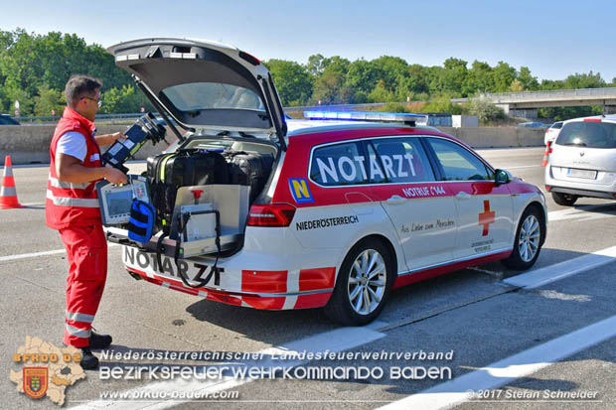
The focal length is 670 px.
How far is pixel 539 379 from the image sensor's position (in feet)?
14.9

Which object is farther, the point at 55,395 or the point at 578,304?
the point at 578,304

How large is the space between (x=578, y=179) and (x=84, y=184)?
10.4 m

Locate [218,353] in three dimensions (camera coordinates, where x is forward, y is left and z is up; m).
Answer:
(4.88, 0.65, -1.08)

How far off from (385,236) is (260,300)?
1281 mm

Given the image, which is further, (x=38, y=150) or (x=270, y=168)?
(x=38, y=150)

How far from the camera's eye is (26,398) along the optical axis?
4.13 m

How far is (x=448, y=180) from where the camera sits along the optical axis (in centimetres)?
651

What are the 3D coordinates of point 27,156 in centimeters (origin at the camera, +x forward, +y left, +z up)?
(2048, 854, 148)

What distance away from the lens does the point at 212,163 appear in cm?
520

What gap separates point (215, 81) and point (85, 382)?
8.34 feet

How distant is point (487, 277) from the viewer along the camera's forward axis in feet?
23.9

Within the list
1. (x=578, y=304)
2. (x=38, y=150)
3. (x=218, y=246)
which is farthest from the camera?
(x=38, y=150)

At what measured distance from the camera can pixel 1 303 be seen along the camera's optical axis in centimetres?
594

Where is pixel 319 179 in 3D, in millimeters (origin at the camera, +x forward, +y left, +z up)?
(5270, -89, 202)

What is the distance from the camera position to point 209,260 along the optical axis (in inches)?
200

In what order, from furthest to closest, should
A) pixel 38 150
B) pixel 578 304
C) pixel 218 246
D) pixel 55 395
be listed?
1. pixel 38 150
2. pixel 578 304
3. pixel 218 246
4. pixel 55 395

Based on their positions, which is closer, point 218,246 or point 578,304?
point 218,246

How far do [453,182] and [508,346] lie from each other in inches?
75.3

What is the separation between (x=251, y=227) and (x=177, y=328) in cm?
115

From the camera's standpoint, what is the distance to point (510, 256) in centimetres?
747

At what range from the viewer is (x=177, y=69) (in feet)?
17.9

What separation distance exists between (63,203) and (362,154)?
2.44 meters
